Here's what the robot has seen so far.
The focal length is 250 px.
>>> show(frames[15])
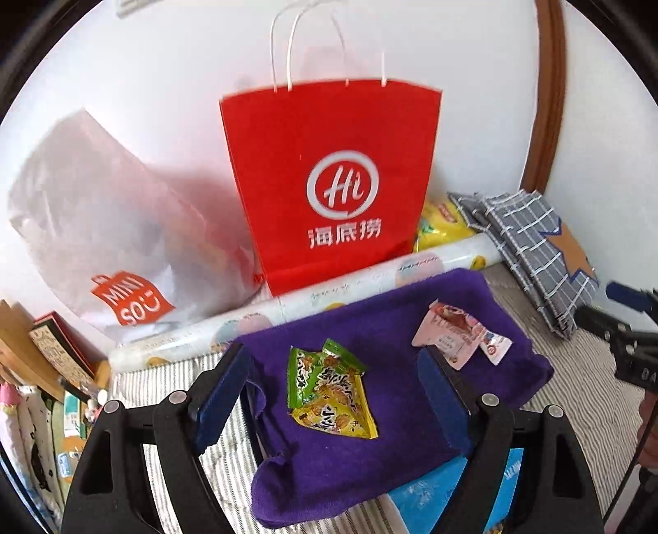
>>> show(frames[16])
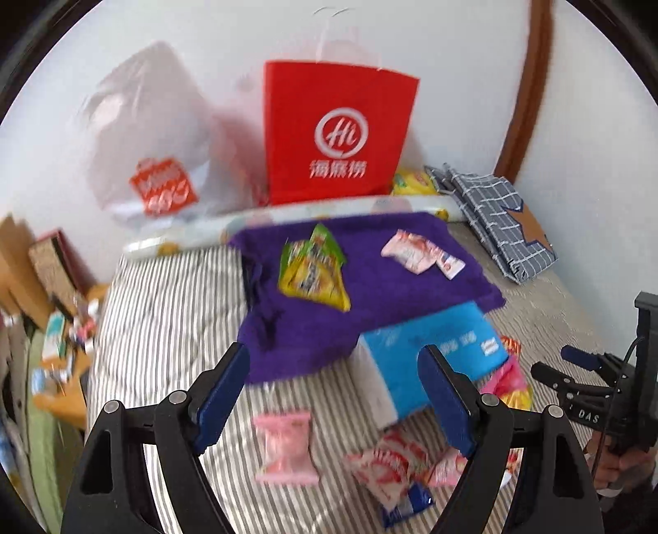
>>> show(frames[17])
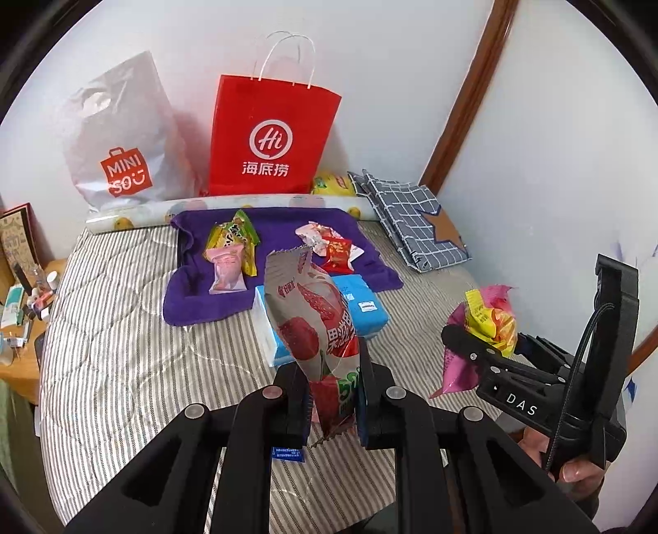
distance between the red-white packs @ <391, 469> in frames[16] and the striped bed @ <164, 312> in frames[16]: 32 centimetres.
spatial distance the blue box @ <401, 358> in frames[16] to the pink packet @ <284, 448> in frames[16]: 13 centimetres.
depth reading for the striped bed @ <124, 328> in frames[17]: 24 centimetres.
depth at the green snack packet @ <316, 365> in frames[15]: 23 centimetres.
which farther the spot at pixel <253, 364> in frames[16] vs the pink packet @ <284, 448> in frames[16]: The spot at pixel <253, 364> in frames[16].
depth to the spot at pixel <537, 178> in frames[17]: 47 centimetres.
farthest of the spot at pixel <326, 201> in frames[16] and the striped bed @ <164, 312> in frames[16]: The spot at pixel <326, 201> in frames[16].
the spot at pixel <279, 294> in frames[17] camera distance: 7 centimetres.
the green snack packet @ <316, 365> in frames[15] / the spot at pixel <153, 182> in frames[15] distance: 25 centimetres.
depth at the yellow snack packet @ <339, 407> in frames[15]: 20 centimetres.
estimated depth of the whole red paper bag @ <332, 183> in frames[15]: 26 centimetres.
